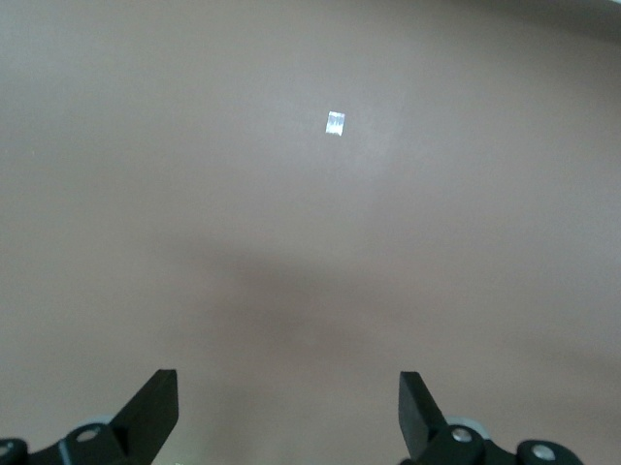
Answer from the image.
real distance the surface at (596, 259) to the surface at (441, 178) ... 10.8 inches
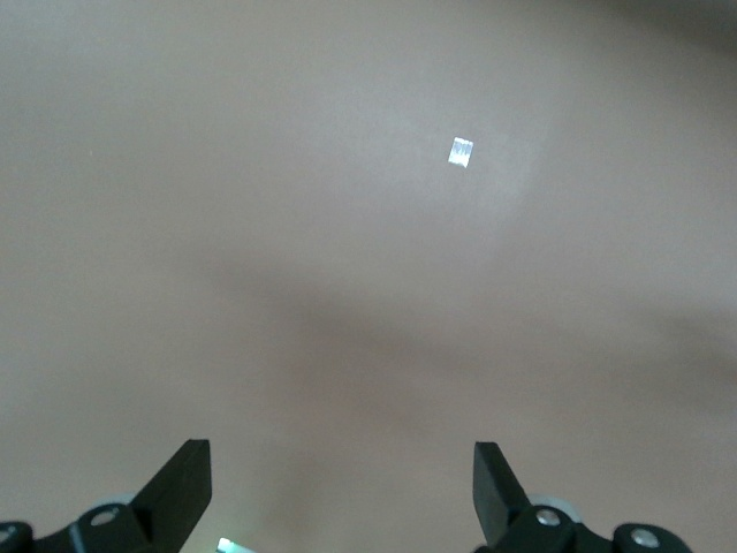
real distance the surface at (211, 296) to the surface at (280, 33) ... 13.3 inches
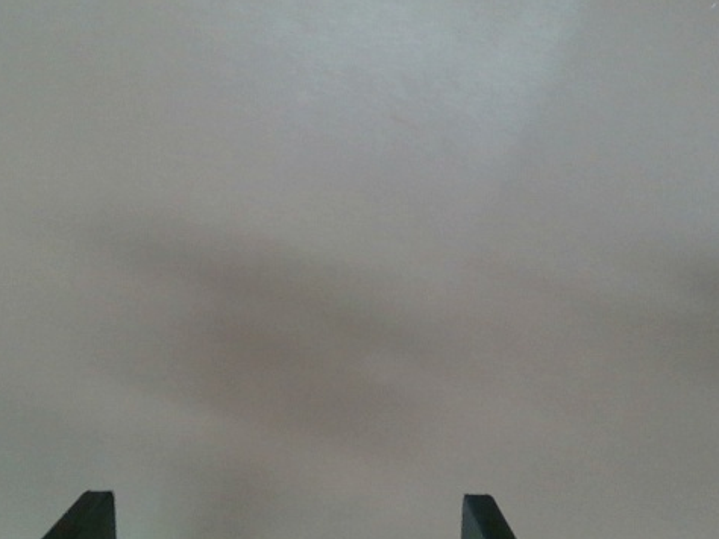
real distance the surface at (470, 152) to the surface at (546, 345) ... 7.3 inches
